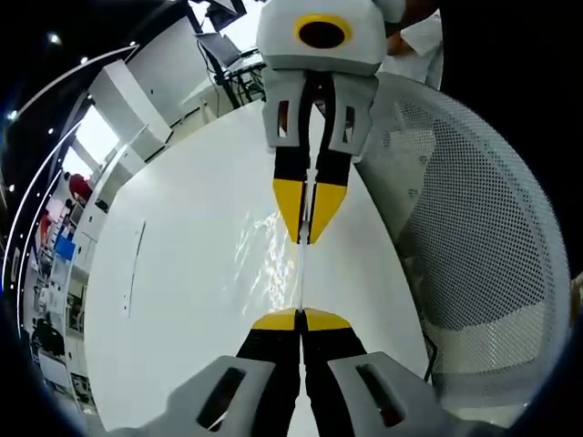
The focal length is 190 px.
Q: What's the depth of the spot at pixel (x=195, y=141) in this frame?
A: That's 24.4 in.
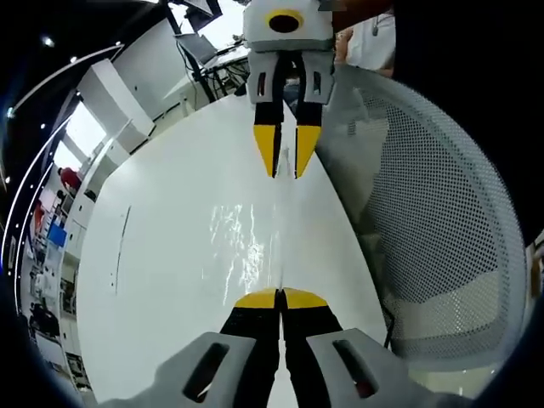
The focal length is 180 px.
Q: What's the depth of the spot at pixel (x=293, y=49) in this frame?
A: That's 4.8 in.
